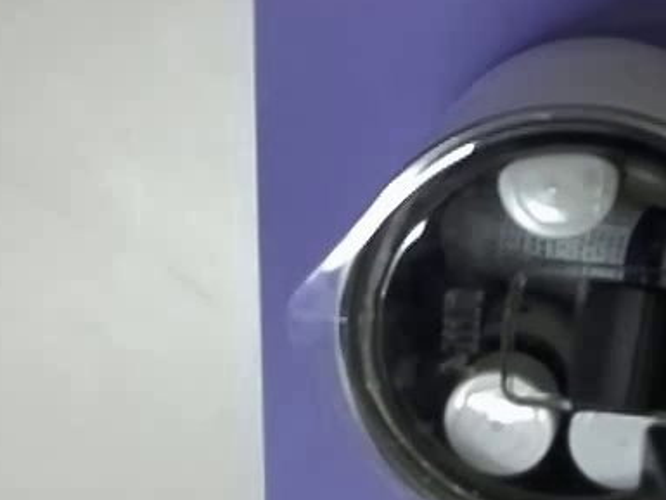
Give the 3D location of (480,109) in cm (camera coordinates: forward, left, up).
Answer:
(23.5, -2.7, 2.6)

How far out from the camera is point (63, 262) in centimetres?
35.1

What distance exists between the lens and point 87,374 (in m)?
0.359

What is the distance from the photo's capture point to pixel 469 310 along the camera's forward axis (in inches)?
9.10

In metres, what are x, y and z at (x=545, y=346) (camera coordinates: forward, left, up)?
(0.229, -0.039, -0.018)

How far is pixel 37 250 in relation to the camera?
35.1 centimetres

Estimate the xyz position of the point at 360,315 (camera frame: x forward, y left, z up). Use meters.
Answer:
(0.229, -0.005, -0.012)

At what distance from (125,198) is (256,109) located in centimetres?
4.4

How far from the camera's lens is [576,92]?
22.2cm

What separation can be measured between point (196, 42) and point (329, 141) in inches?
1.59

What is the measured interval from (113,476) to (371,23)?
0.150 meters

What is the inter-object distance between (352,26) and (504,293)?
0.106 meters

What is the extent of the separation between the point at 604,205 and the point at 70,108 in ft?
0.541

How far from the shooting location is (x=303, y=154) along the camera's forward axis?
324 millimetres

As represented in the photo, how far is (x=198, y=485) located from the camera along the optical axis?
362 millimetres

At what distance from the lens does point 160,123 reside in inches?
13.11

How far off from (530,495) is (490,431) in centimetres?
1.5

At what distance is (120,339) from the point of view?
1.161ft
